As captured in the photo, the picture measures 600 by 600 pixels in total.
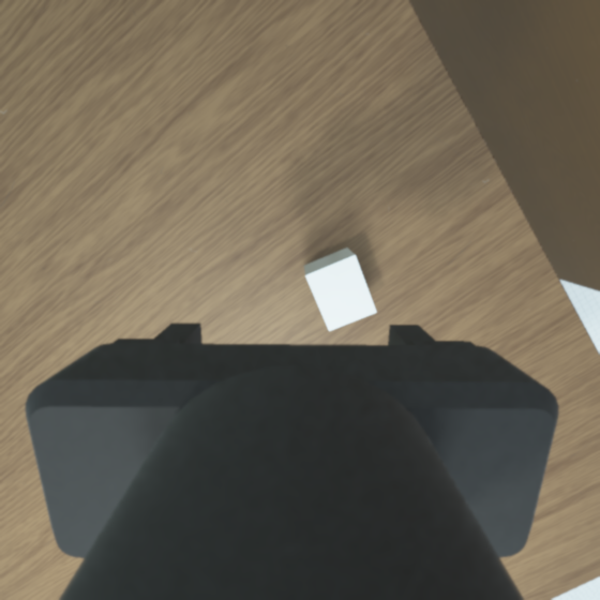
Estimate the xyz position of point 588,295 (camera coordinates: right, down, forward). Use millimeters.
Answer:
(1057, -18, 1192)

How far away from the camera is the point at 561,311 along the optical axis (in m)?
0.338

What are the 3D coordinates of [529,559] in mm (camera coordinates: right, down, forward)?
(315, 356, 447)

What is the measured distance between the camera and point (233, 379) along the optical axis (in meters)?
0.063

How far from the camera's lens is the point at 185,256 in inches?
12.35

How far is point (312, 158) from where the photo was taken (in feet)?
0.951

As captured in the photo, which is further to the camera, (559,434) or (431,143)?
(559,434)

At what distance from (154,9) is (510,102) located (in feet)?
2.471

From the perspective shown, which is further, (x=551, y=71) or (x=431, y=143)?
(x=551, y=71)

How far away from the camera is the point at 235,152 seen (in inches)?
11.31

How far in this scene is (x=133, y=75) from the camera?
268mm

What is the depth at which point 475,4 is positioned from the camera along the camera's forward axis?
0.625 meters

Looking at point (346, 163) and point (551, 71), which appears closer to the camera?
point (346, 163)

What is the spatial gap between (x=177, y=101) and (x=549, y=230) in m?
0.983

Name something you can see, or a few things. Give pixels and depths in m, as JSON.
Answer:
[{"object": "block", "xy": [340, 288], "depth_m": 0.282}]

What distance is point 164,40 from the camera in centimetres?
26.2

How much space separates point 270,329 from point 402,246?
0.155m

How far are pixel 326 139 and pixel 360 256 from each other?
10.9 centimetres
